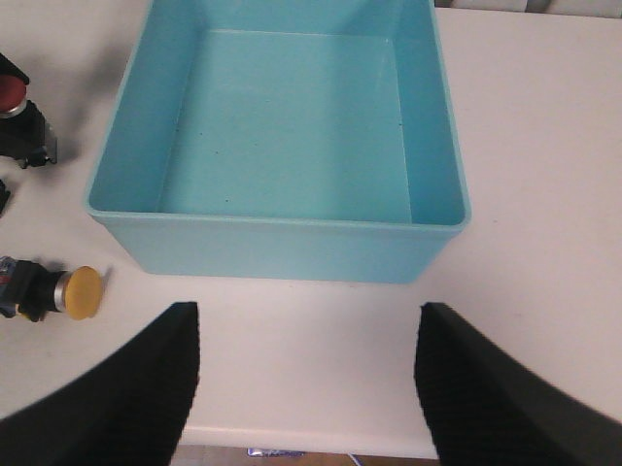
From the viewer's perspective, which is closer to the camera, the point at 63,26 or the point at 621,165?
the point at 621,165

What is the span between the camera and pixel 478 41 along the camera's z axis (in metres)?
0.534

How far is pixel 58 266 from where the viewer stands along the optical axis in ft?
1.244

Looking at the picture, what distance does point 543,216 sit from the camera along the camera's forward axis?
42.2cm

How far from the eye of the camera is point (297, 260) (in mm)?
344

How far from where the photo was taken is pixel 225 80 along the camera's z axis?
48.5cm

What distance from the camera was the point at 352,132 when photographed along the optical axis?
45.3cm

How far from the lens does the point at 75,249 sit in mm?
388

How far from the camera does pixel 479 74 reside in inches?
19.97

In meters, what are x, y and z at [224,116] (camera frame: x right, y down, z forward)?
(-0.080, -0.102, 0.460)

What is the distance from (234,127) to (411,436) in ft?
0.986

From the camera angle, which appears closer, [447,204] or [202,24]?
[447,204]

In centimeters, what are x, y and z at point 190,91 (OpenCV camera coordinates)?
(-11.6, -12.8, 47.5)

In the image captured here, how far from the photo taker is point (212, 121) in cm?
45.6

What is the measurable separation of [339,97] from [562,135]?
8.66 inches

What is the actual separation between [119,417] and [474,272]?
361 millimetres

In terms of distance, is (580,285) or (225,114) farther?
(225,114)

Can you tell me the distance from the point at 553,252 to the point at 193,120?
34.1cm

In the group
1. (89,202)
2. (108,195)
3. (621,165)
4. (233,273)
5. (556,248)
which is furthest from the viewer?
(621,165)

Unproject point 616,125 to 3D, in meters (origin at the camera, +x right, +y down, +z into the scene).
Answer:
(0.307, -0.095, 0.480)

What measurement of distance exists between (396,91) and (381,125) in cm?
4.9

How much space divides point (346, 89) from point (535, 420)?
0.444 m

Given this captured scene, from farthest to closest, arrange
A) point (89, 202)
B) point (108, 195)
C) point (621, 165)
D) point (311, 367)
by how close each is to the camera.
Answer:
point (621, 165) > point (311, 367) > point (108, 195) > point (89, 202)
